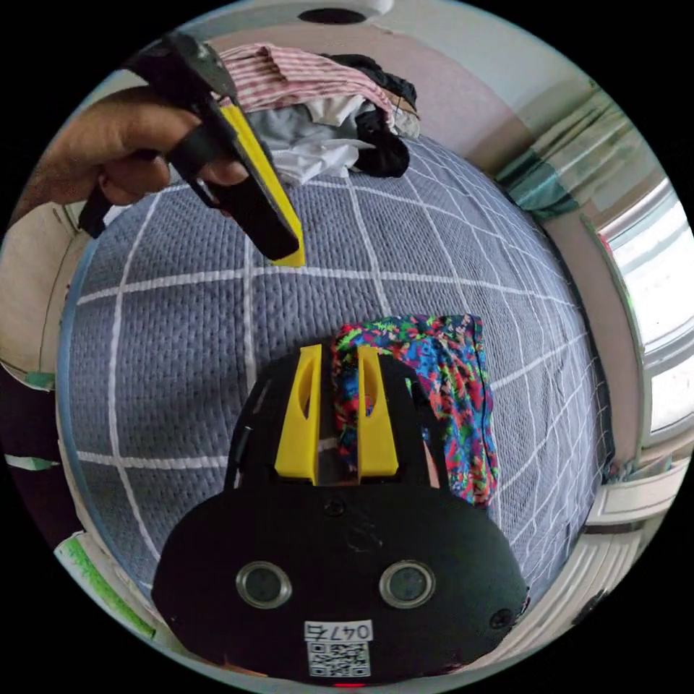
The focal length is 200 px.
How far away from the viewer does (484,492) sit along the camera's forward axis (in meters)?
0.173

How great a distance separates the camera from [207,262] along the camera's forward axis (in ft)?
0.520

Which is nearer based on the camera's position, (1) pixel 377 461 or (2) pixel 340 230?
(1) pixel 377 461

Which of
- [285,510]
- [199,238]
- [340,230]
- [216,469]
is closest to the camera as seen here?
[285,510]

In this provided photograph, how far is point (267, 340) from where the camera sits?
165 mm

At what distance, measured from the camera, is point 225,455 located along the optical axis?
0.429 feet

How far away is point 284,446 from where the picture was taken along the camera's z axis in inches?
2.59

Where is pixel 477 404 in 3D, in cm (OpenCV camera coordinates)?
(15.4, 6.5, 21.0)

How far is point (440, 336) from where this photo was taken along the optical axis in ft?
0.701

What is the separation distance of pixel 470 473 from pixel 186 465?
28.4 centimetres

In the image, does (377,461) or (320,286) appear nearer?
(377,461)

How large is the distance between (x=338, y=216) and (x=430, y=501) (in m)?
0.287

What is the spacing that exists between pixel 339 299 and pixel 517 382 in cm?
33.1

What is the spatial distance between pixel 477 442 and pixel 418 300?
185 millimetres

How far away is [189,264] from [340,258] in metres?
0.161

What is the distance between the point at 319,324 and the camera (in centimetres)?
18.6

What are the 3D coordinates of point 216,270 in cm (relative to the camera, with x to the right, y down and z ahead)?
(-12.7, -7.6, 16.1)

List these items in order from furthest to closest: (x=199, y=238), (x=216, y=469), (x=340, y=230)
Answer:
(x=340, y=230), (x=199, y=238), (x=216, y=469)

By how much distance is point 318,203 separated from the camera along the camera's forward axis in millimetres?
224

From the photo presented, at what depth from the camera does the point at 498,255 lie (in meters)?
0.365

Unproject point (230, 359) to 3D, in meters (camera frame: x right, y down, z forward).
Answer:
(-0.098, 0.008, 0.151)

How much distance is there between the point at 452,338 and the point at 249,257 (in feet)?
0.780

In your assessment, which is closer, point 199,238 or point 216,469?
point 216,469
